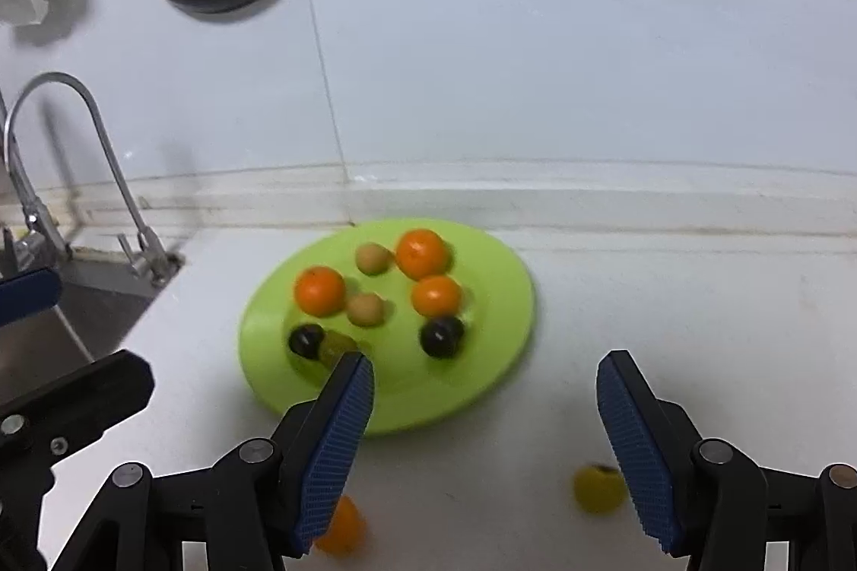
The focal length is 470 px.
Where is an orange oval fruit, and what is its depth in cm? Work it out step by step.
Location: (421, 254)
Endpoints: (396, 260), (447, 246)
Apparent size = √((447 − 396)² + (260 − 246)²) = 53 px
Physical size ≈ 4.2 cm
Depth = focal length × physical size ÷ apparent size = 470 × 4.2 ÷ 53 = 37.2 cm
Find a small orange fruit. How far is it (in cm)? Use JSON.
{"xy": [319, 292], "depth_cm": 33.2}
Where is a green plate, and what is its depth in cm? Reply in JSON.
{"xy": [417, 388], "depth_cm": 27.9}
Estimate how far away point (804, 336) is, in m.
0.289
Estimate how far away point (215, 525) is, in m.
0.053
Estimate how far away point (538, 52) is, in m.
0.351
